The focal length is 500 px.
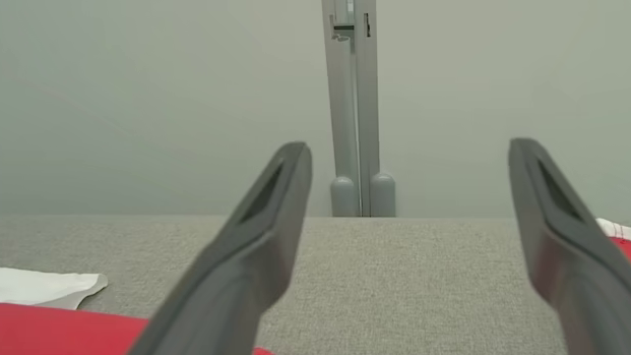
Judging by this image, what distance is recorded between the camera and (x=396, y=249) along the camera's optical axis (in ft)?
1.37

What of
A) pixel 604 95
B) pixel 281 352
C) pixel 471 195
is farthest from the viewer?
pixel 471 195

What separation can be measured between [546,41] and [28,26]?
2.320 feet

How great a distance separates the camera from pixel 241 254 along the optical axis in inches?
3.36

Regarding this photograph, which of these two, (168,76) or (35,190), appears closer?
(168,76)

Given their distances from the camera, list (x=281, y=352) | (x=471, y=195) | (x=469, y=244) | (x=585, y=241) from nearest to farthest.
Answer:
(x=585, y=241) → (x=281, y=352) → (x=469, y=244) → (x=471, y=195)

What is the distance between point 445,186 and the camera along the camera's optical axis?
74.5cm

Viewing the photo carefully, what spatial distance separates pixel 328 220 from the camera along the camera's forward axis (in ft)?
1.59

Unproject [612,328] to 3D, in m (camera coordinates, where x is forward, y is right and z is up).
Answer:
(0.066, 0.040, -0.021)

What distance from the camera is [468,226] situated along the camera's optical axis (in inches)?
17.64

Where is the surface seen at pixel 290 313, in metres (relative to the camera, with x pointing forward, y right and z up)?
(0.360, -0.016, -0.092)

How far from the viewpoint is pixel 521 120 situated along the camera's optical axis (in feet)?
2.24

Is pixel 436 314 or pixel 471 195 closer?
pixel 436 314

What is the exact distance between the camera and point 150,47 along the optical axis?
708mm

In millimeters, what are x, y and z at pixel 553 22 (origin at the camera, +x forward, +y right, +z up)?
(619, 319, 206)

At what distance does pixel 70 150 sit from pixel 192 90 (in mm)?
214

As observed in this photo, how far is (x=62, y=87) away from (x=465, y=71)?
0.57m

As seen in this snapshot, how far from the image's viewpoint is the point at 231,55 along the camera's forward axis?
69.9 cm

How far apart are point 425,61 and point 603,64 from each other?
24.9 cm

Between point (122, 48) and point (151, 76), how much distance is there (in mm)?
54

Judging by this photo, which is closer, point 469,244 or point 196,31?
point 469,244

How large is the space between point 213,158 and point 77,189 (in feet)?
0.73

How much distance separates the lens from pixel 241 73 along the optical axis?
2.324 feet
